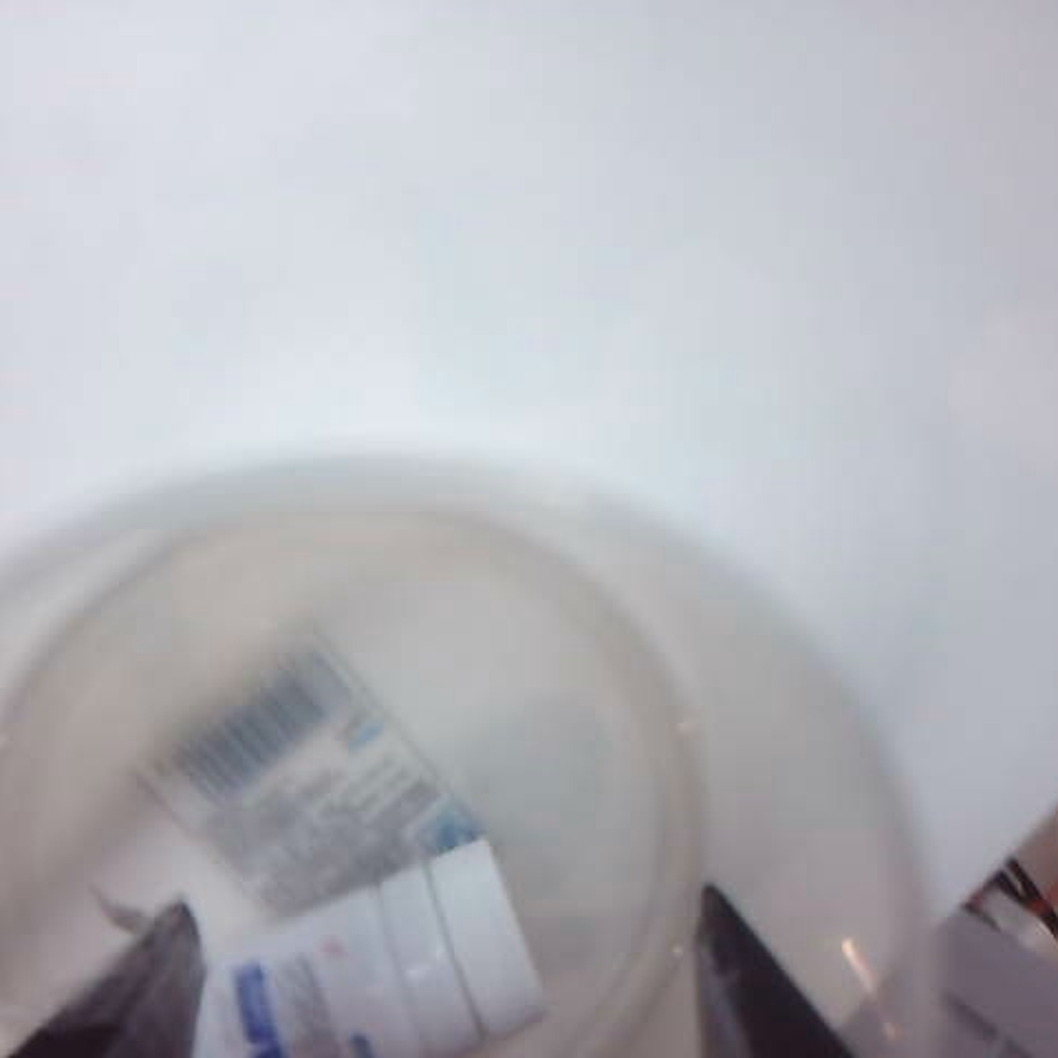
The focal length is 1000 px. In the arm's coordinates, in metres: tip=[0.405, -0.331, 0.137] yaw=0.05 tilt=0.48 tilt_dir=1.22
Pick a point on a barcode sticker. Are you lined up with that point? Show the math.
Barcode sticker: pixel (300, 783)
Spot straight below the gripper: (391, 696)
Offset right in the picture ≈ -0.017 m
Offset up in the picture ≈ -0.016 m
Picture right, in the arm's axes = (cos(yaw), sin(yaw)) = (cos(0.05), sin(0.05)) = (0.999, 0.050)
Picture up, in the arm's axes = (-sin(yaw), cos(yaw)) = (-0.050, 0.999)
Move = offset right × picture right + offset up × picture up = -0.017 × (0.999, 0.050) + (-0.016) × (-0.050, 0.999) = (-0.016, -0.017) m
Target = tip + move = (0.405, -0.331) + (-0.016, -0.017) = (0.389, -0.348) m
Length of the move = √((-0.016)² + (-0.017)²) = 0.023 m
Lined up (within 0.02 m)? 0.023 ≥ 0.02, so no
